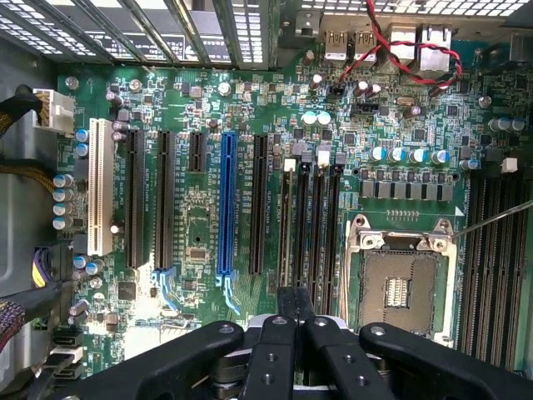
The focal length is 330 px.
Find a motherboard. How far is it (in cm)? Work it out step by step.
Pixel: (225, 187)
Opposite edges: (56, 221), (472, 190)
Size in the image = √((472 - 56)² + (221 - 190)²) = 417 px
Actual size ≈ 27.0 cm
Depth = focal length · actual size / size in the image = 330 · 27.0 / 417 = 21.4 cm
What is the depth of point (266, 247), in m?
0.217
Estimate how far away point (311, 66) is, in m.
0.210
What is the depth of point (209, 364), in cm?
9.4
